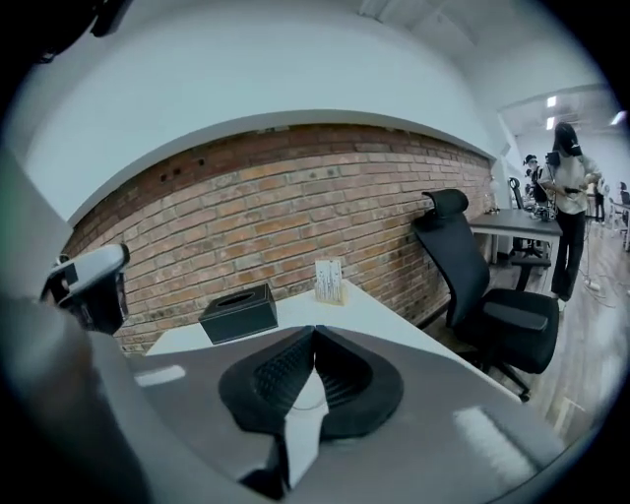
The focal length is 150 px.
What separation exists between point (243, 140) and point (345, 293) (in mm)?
720

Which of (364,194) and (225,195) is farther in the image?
(364,194)

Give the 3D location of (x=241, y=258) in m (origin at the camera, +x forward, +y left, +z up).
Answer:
(0.588, 0.307, -0.025)

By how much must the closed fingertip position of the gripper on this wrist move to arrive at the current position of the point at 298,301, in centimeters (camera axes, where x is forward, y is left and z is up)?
(39.8, 4.9, -12.0)

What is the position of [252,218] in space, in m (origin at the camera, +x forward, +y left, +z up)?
(0.575, 0.255, 0.141)

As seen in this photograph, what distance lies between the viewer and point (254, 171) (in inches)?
21.49

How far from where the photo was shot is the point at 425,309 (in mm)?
951

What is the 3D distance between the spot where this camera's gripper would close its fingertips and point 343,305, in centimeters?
33.7

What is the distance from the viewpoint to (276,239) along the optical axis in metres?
0.612

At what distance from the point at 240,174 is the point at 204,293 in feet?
1.771

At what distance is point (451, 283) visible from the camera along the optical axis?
0.532m

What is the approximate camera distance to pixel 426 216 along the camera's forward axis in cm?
70.4

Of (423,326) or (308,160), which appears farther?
(423,326)

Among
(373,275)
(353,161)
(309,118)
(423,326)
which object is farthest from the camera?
(423,326)

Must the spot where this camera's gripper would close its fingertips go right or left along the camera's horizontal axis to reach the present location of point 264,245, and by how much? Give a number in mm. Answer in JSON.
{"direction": "left", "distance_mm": 204}

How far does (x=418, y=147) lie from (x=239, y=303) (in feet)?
4.135

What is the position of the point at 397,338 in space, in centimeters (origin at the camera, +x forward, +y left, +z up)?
(25.1, -16.4, -17.1)

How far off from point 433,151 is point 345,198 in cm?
85.8

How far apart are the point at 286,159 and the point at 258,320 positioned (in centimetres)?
61.2

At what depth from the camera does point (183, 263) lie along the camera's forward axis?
523mm

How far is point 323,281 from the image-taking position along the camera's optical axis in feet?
1.490

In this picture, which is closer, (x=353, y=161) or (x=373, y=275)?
(x=353, y=161)

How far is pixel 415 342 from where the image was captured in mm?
226

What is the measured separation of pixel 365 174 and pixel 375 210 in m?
0.184

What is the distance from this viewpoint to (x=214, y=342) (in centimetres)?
33.6

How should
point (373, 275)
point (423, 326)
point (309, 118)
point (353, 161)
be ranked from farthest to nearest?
point (423, 326) → point (373, 275) → point (353, 161) → point (309, 118)

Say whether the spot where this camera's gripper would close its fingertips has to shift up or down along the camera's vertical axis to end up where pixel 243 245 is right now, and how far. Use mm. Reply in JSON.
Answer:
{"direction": "up", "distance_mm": 81}
